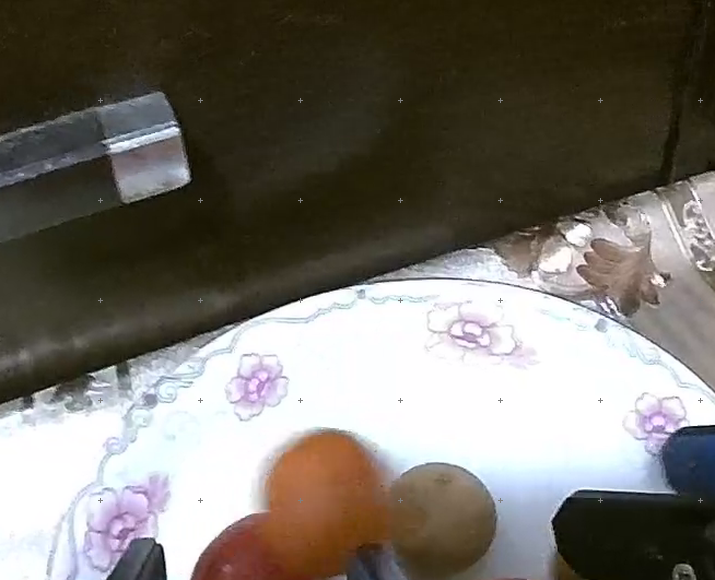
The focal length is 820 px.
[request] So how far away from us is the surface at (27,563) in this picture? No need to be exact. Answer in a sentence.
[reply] I'd estimate 20 centimetres.
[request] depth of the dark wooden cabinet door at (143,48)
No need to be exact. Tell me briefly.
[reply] Estimated at 19 centimetres.
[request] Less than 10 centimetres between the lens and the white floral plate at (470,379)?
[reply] no
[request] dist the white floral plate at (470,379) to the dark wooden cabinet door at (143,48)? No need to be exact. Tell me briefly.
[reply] 13 centimetres
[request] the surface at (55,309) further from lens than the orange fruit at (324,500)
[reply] yes
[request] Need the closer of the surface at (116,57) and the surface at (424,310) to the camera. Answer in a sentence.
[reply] The surface at (116,57) is nearer the lens.
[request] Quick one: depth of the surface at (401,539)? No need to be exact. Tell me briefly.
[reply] 19 centimetres.
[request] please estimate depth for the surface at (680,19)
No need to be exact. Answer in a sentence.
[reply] The surface at (680,19) sits about 25 centimetres away.
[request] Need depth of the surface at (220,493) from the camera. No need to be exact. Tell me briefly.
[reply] Around 21 centimetres.
